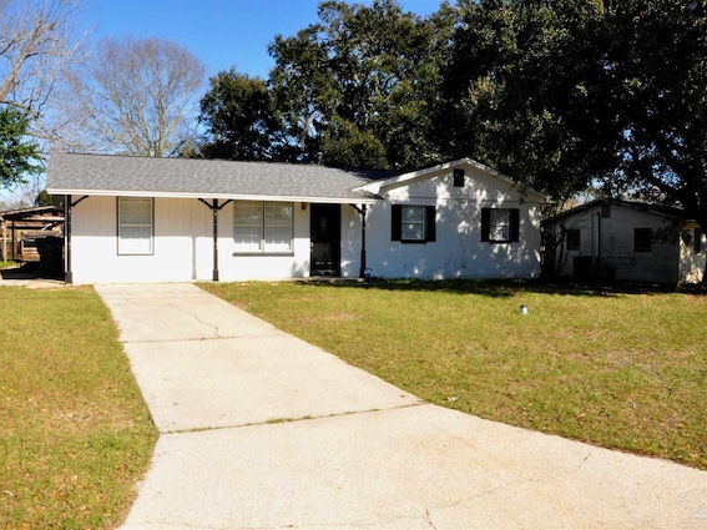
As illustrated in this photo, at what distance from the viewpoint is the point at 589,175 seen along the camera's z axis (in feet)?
50.7

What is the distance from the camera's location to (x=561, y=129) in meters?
13.8

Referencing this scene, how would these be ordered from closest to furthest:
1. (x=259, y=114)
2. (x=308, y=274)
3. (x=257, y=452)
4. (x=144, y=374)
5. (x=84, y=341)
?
1. (x=257, y=452)
2. (x=144, y=374)
3. (x=84, y=341)
4. (x=308, y=274)
5. (x=259, y=114)

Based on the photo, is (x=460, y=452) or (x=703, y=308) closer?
(x=460, y=452)

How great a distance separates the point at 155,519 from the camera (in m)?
3.07

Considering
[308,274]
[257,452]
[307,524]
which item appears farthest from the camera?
[308,274]

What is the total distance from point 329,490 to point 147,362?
153 inches

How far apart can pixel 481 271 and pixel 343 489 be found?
16465 mm

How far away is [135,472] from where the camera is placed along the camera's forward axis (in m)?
3.63

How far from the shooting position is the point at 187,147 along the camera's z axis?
35.4 meters

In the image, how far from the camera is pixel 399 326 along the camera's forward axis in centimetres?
927

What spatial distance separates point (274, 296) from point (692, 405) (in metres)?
9.17

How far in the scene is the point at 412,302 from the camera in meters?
12.3

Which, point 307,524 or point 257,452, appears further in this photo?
point 257,452

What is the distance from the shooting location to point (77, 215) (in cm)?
1495

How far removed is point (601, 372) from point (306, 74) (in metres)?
29.2

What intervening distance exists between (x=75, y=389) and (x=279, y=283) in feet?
34.4

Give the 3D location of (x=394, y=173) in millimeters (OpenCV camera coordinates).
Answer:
(1425, -3157, 19968)

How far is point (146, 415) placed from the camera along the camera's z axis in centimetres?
473

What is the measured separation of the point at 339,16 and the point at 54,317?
1108 inches

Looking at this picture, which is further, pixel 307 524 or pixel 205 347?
pixel 205 347

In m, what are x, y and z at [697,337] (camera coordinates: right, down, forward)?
(5.22, 1.10, 8.78)

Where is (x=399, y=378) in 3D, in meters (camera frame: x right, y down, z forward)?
(0.49, 1.20, 6.08)
